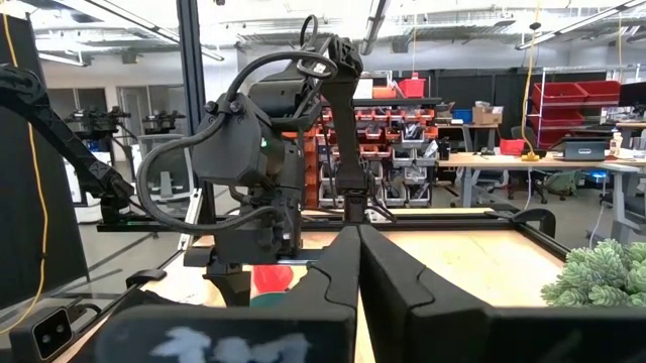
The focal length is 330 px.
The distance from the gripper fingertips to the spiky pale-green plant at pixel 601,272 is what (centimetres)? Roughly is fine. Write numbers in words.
Twenty-nine centimetres.
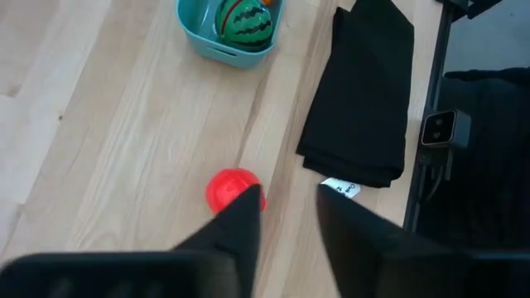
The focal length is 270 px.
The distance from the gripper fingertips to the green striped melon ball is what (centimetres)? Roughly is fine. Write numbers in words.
Twenty-two centimetres.
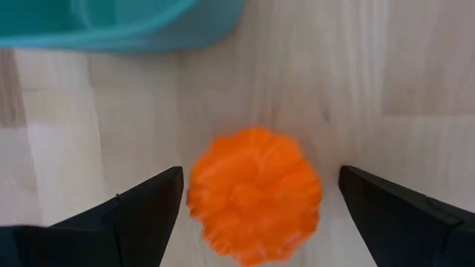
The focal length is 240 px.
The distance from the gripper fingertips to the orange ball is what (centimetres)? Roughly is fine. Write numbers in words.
Three centimetres.
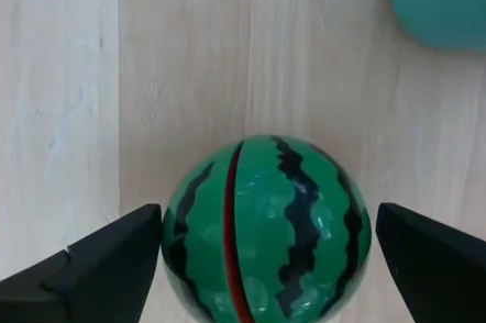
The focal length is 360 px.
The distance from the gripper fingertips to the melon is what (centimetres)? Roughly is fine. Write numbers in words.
Two centimetres.
